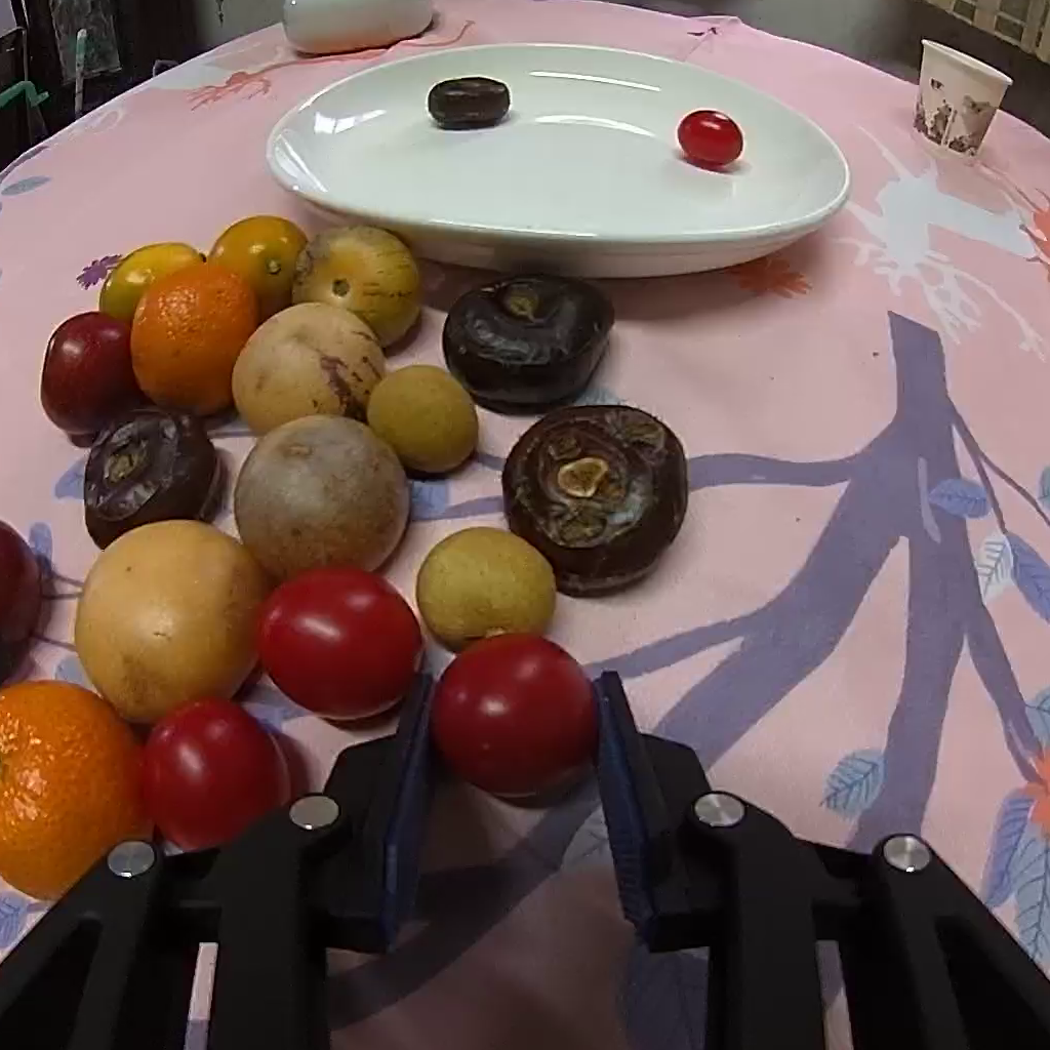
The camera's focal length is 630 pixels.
### To put the white jar on the opposite side of the paper cup in the camera's view, should it be moved left or right?
right

### If a text caption were centered exactly between the small red tomato at (513,708) and the paper cup, on which side of the caption would the small red tomato at (513,708) be: right or left?
left

### Does a band rising from the image's bottom edge touch the paper cup before it touches the small red tomato at (513,708)?
no

### Suppose the image is mirrored top-to-bottom; is the white jar then positioned lower in it than the small red tomato at (513,708)?
yes

